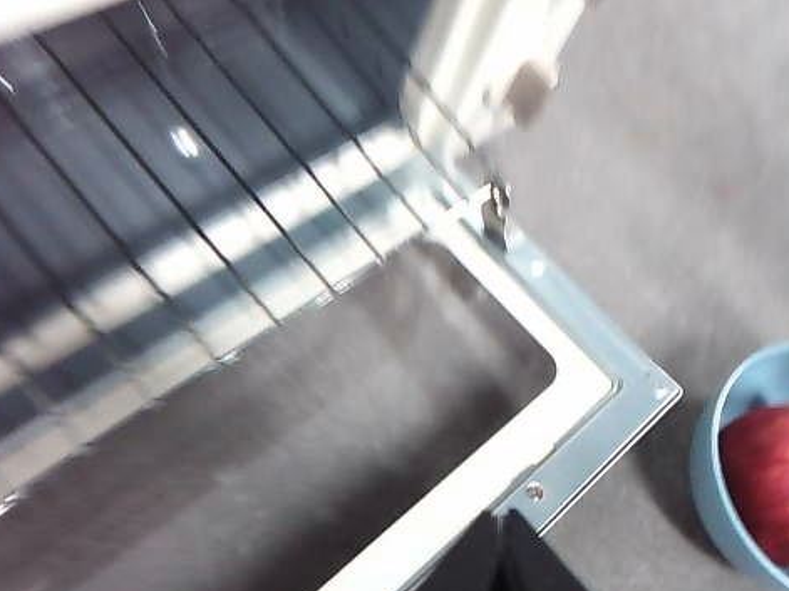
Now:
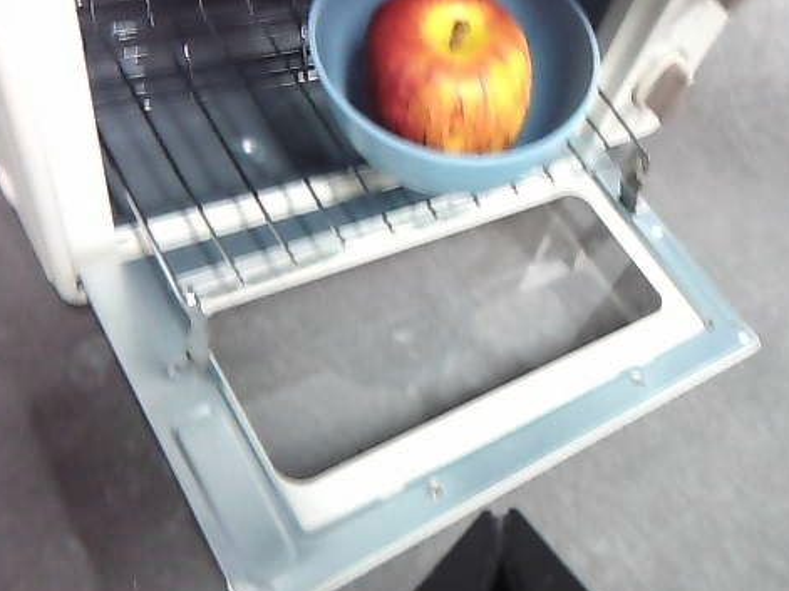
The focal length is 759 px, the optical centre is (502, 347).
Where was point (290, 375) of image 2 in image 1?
[80, 571]
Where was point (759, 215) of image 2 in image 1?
[656, 191]
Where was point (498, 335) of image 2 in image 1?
[351, 439]
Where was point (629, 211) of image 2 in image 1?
[499, 249]
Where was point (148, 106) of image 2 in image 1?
out of view
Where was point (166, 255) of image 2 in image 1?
out of view
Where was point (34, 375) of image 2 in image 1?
out of view
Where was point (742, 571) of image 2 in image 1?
out of view
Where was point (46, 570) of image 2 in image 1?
out of view
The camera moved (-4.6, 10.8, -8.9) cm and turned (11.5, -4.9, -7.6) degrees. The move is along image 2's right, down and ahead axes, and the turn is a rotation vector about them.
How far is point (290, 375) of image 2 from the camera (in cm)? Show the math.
Same point in image 1: (80, 571)
Lens distortion: small
With the camera's turn undone = (80, 571) rotated by (-11.5, 4.9, 7.6) degrees = (97, 676)
Parallax in y = 676 − 375 = 301 px
Pixels from centre = 676 − 347 = 329 px
Depth = (focal length × move down − pixels from centre × move ahead) / parallax = (759 × 10.8 − 329 × (-8.9)) / 301 = (8197.2 − (-2928.1)) / 301 = 11125.3 / 301 = 37.0 cm
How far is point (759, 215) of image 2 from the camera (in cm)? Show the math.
Same point in image 1: (656, 191)
Lens distortion: small
With the camera's turn undone = (656, 191) rotated by (-11.5, 4.9, 7.6) degrees = (731, 369)
Parallax in y = 369 − 215 = 154 px
Pixels from centre = 369 − 347 = 22 px
Depth = (focal length × move down − pixels from centre × move ahead) / parallax = (759 × 10.8 − 22 × (-8.9)) / 154 = (8197.2 − (-195.8)) / 154 = 8393 / 154 = 54.5 cm
